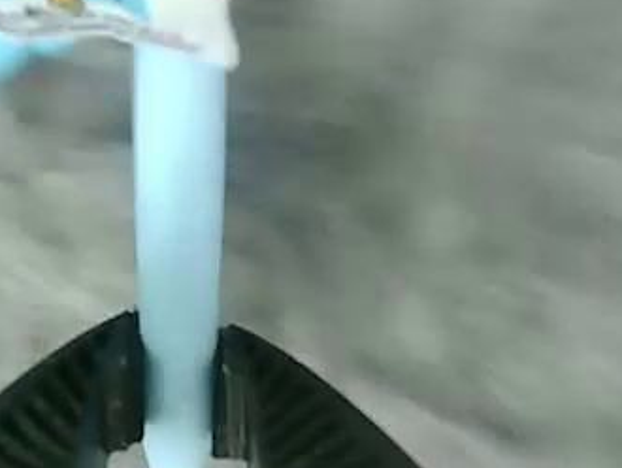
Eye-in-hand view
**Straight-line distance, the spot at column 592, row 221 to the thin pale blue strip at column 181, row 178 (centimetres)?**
6.5 cm

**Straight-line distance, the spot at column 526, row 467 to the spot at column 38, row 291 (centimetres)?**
8.9 cm

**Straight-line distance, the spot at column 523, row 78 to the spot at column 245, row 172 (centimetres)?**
4.1 cm

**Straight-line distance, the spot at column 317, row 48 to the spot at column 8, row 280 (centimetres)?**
6.1 cm

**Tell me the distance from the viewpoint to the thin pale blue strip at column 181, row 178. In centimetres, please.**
10.4 cm

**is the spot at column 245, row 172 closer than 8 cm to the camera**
no

